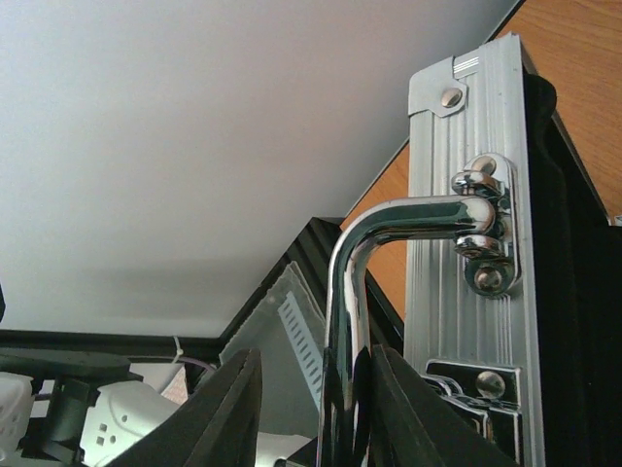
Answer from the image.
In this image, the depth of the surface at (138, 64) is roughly 32 centimeters.
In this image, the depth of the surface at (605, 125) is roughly 29 centimeters.
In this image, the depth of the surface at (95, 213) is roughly 40 centimeters.
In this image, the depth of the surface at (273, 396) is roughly 50 centimeters.
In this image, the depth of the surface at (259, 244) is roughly 52 centimeters.
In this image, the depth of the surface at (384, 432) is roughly 8 centimeters.
